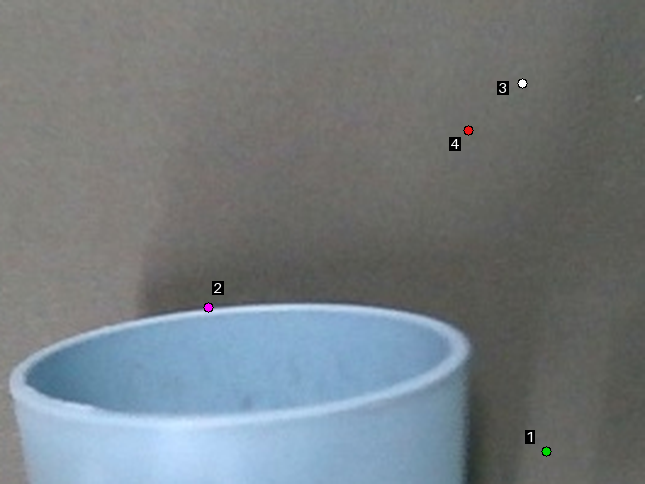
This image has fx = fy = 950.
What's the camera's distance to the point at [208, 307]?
20 centimetres

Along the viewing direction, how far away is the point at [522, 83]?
20 centimetres

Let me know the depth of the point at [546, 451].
20 centimetres

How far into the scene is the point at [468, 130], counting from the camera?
20 centimetres

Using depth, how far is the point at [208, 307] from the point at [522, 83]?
8 centimetres

